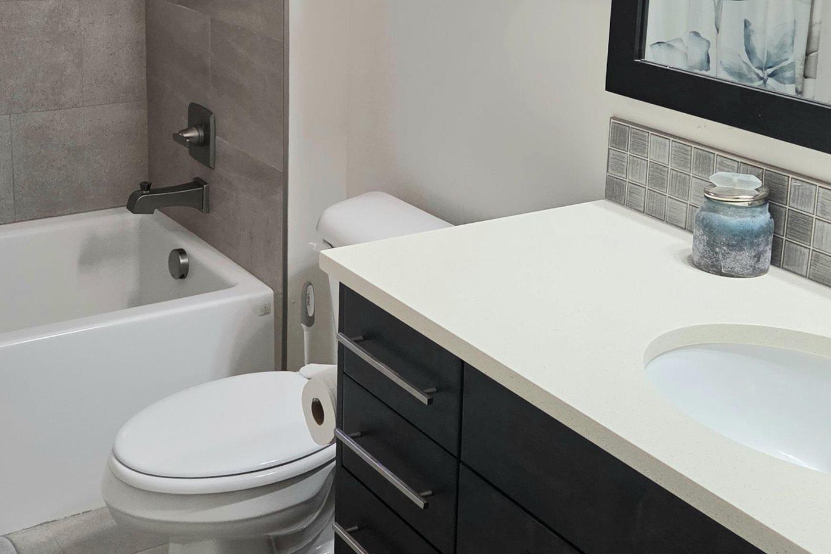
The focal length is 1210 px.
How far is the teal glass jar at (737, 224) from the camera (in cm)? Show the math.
Edge pixels: (732, 171), (732, 277)
Physical span ≈ 15.1 cm
Span in the image = 277 - 171 = 106 px
Depth = focal length * physical span / span in the image = 1210 * 15.1 / 106 = 172.4 cm
